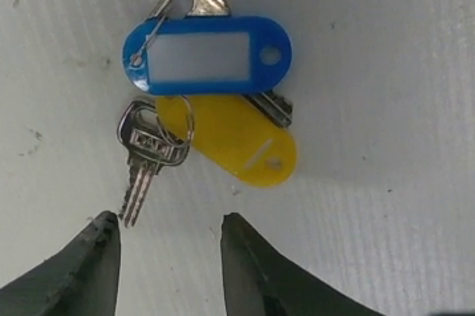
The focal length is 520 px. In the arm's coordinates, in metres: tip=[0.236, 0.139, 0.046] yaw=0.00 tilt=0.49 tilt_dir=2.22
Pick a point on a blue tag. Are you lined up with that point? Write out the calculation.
Blue tag: at (216, 53)
Going straight down, the gripper lands at: (198, 176)
Gap right in the picture ≈ 0.006 m
Gap up in the picture ≈ 0.044 m
Picture right, in the arm's axes = (cos(yaw), sin(yaw)) = (cos(0.00), sin(0.00)) = (1.000, 0.000)
Picture up, in the arm's axes = (-sin(yaw), cos(yaw)) = (0.000, 1.000)
Move = gap right × picture right + gap up × picture up = 0.006 × (1.000, 0.000) + 0.044 × (0.000, 1.000) = (0.006, 0.044) m
Goal = tip + move = (0.236, 0.139) + (0.006, 0.044) = (0.242, 0.183) m
Length of the move = √(0.006² + 0.044²) = 0.044 m
Lined up (within 0.02 m)? 0.044 ≥ 0.02, so no
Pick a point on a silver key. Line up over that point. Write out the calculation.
Silver key: at (151, 146)
Going straight down, the gripper lands at: (198, 176)
Gap right in the picture ≈ -0.016 m
Gap up in the picture ≈ 0.009 m
Picture right, in the arm's axes = (cos(yaw), sin(yaw)) = (cos(0.00), sin(0.00)) = (1.000, 0.000)
Picture up, in the arm's axes = (-sin(yaw), cos(yaw)) = (0.000, 1.000)
Move = gap right × picture right + gap up × picture up = -0.016 × (1.000, 0.000) + 0.009 × (0.000, 1.000) = (-0.016, 0.009) m
Goal = tip + move = (0.236, 0.139) + (-0.016, 0.009) = (0.220, 0.148) m
Length of the move = √((-0.016)² + 0.009²) = 0.018 m
Lined up already (within 0.02 m)? 0.018 < 0.02, so yes
